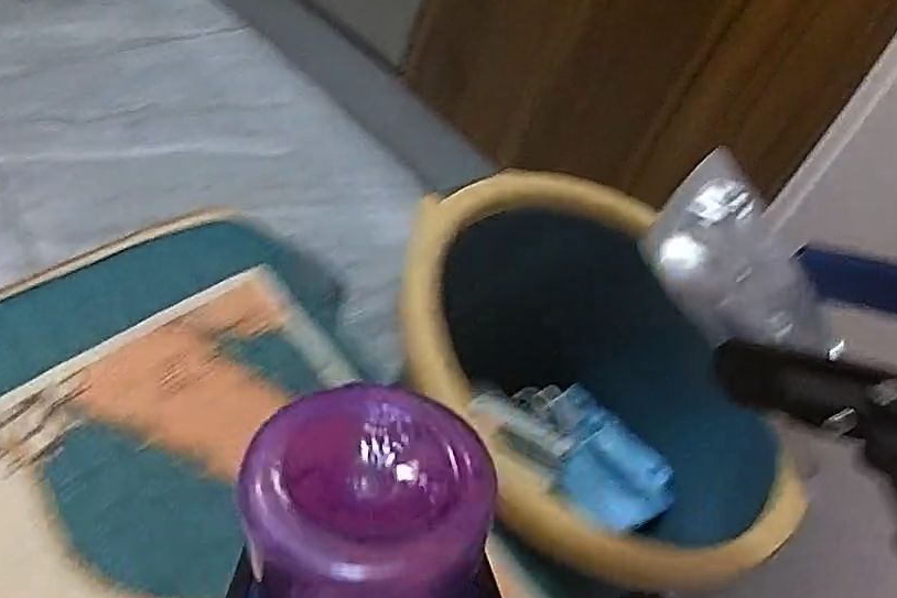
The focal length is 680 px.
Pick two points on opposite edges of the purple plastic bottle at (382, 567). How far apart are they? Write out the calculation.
Physical span ≈ 3.3 cm
Opposite edges: (260, 595), (484, 545)
Apparent span = √((484 - 260)² + (595 - 545)²) = 230 px
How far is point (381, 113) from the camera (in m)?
0.782
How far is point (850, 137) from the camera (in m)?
0.295
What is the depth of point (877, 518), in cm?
36.9
